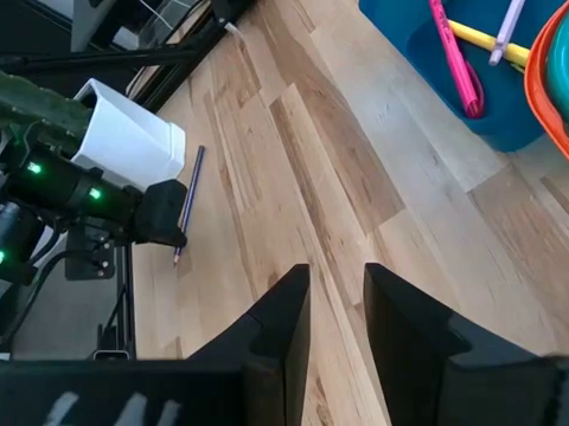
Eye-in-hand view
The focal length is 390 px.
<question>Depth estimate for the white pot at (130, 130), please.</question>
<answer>about 52.3 centimeters</answer>
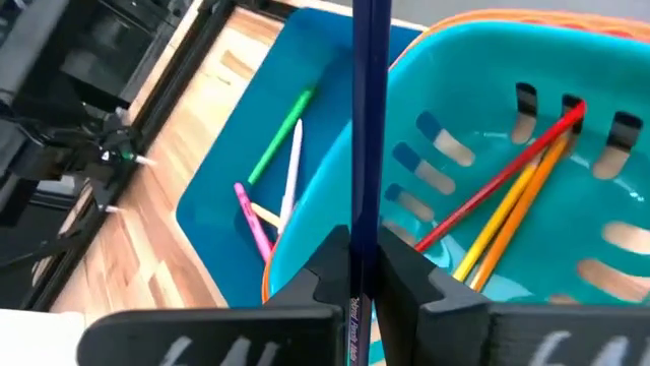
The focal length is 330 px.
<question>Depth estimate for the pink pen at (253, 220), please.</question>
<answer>about 35.4 centimeters</answer>
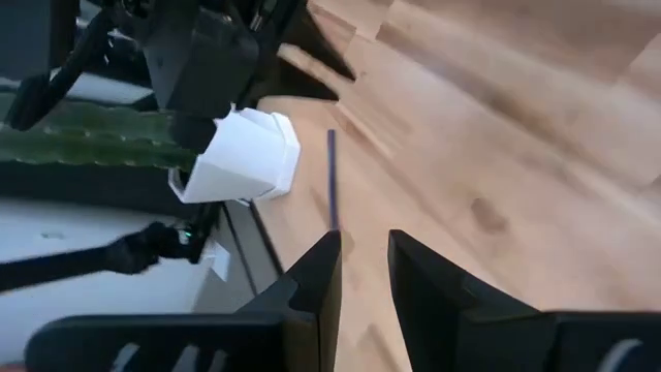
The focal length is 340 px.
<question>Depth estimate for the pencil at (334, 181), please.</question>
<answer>about 40.4 centimeters</answer>
